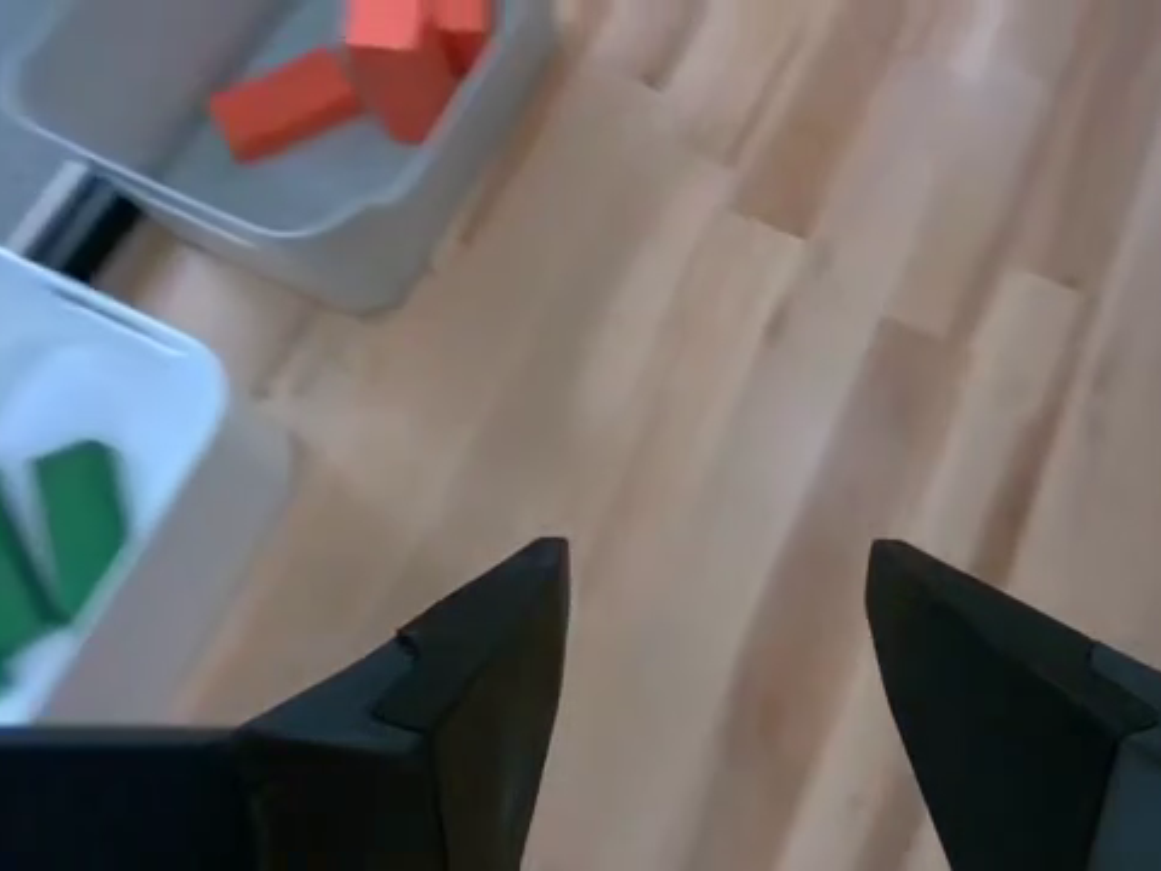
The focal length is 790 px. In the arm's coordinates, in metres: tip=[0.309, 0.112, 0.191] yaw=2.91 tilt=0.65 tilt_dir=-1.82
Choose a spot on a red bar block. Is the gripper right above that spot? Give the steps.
Red bar block: at (298, 100)
Going straight down, the gripper lands at: (683, 648)
Offset right in the picture ≈ -0.169 m
Offset up in the picture ≈ 0.234 m
Picture right, in the arm's axes = (cos(yaw), sin(yaw)) = (cos(2.91), sin(2.91)) = (-0.973, 0.230)
Picture up, in the arm's axes = (-sin(yaw), cos(yaw)) = (-0.230, -0.973)
Move = offset right × picture right + offset up × picture up = -0.169 × (-0.973, 0.230) + 0.234 × (-0.230, -0.973) = (0.111, -0.267) m
Goal = tip + move = (0.309, 0.112) + (0.111, -0.267) = (0.420, -0.155) m
Length of the move = √(0.111² + (-0.267)²) = 0.289 m
Lined up (within 0.02 m)? 0.289 ≥ 0.02, so no
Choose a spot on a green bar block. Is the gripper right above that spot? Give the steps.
Green bar block: at (83, 516)
Going straight down, the gripper lands at: (683, 648)
Offset right in the picture ≈ -0.229 m
Offset up in the picture ≈ 0.048 m
Picture right, in the arm's axes = (cos(yaw), sin(yaw)) = (cos(2.91), sin(2.91)) = (-0.973, 0.230)
Picture up, in the arm's axes = (-sin(yaw), cos(yaw)) = (-0.230, -0.973)
Move = offset right × picture right + offset up × picture up = -0.229 × (-0.973, 0.230) + 0.048 × (-0.230, -0.973) = (0.212, -0.099) m
Goal = tip + move = (0.309, 0.112) + (0.212, -0.099) = (0.521, 0.013) m
Length of the move = √(0.212² + (-0.099)²) = 0.234 m
Lined up (within 0.02 m)? 0.234 ≥ 0.02, so no
